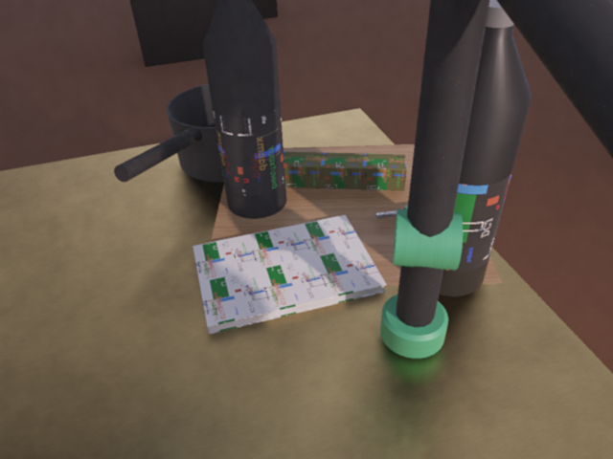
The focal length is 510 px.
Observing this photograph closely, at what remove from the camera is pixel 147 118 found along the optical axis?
236.9cm

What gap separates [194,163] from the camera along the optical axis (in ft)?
2.573

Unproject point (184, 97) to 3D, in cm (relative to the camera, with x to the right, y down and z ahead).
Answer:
(-20.3, -22.0, 84.0)

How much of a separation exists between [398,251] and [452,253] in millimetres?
46

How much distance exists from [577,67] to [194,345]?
44.2cm

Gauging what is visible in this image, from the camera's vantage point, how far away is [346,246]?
2.119ft

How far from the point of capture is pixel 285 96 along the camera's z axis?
2.514m

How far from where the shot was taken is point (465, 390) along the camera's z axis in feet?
1.613

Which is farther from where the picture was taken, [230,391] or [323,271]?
[323,271]

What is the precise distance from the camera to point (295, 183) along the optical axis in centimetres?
77.0

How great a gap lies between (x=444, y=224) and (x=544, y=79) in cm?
251.8

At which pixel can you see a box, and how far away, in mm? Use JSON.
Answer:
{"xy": [345, 170], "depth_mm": 747}

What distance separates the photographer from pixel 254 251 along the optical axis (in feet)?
2.108

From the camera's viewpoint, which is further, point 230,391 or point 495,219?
point 495,219

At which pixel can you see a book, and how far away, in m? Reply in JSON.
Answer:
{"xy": [283, 273], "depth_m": 0.611}

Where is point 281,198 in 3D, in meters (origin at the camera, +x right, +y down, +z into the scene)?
(-0.036, -0.044, 0.721)

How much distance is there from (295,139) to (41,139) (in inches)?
70.22

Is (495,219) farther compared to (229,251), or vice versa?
(229,251)

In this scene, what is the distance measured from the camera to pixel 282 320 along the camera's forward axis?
1.864 ft
